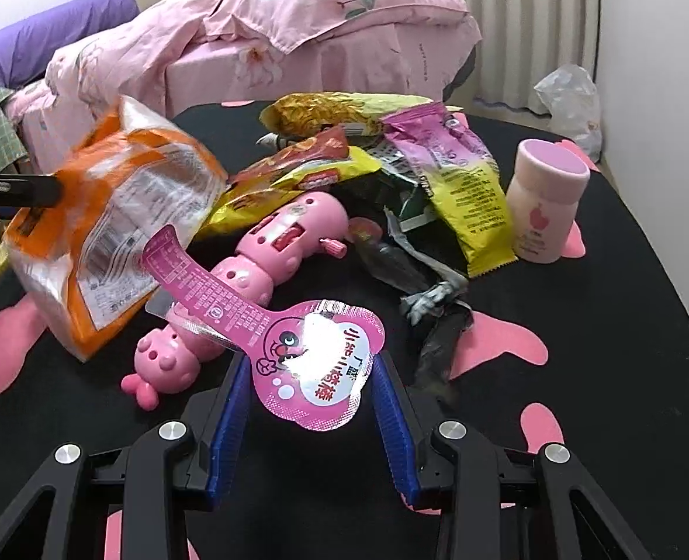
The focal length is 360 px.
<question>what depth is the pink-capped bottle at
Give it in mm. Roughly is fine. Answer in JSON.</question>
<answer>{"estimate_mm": 194}</answer>
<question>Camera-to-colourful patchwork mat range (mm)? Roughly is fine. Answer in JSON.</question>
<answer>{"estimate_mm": null}</answer>
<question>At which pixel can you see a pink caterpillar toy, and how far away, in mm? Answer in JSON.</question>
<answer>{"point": [263, 260], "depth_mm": 170}</answer>
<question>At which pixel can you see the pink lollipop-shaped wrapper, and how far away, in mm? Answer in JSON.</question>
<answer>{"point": [310, 353], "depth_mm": 114}</answer>
